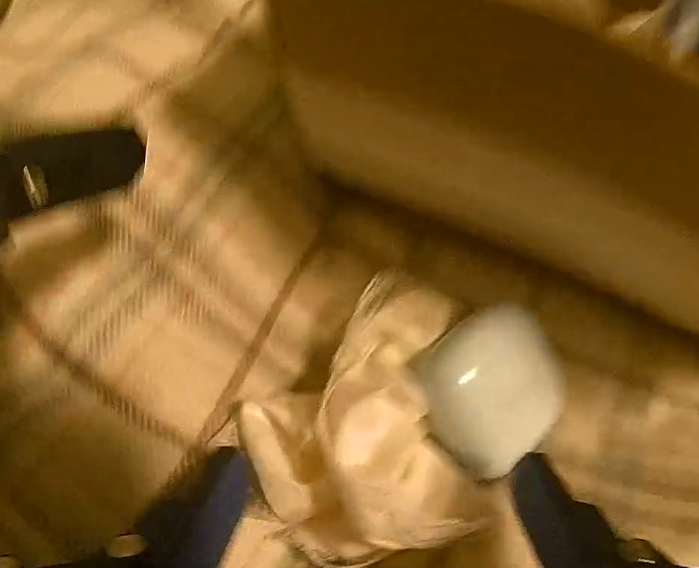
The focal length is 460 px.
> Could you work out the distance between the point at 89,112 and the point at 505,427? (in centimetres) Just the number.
18.0
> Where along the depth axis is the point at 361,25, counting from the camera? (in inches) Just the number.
3.6
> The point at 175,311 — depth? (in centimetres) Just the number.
14.4
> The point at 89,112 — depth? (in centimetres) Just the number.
14.7
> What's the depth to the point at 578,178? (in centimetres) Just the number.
9.6
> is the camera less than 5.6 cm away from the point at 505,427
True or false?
false
